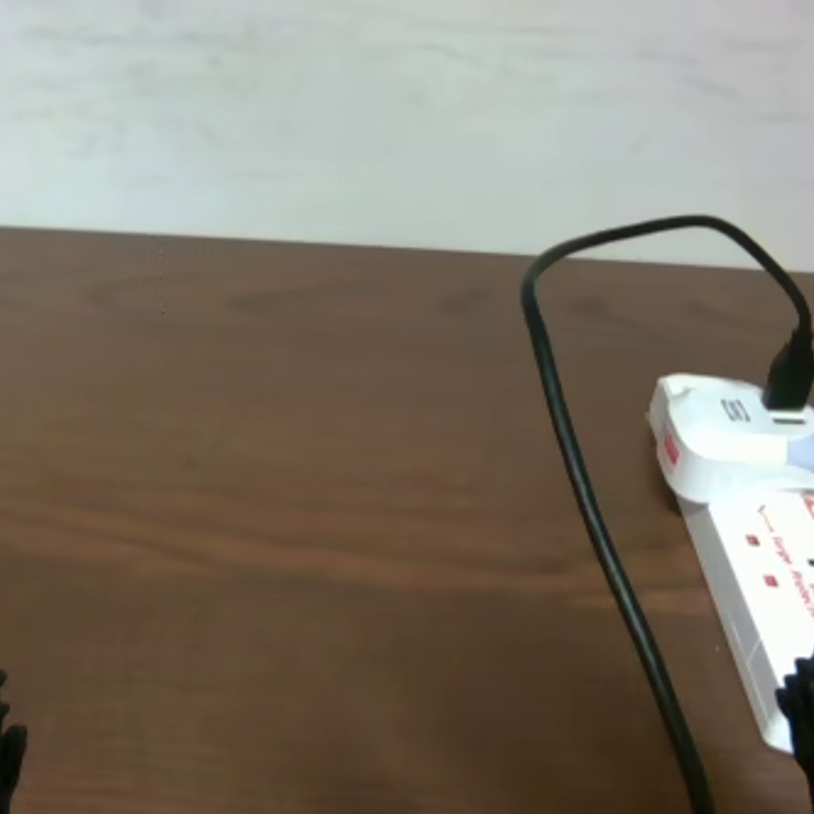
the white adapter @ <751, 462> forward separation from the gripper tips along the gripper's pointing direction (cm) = 21.6
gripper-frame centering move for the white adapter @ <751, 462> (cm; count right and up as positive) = (+15.0, -7.1)
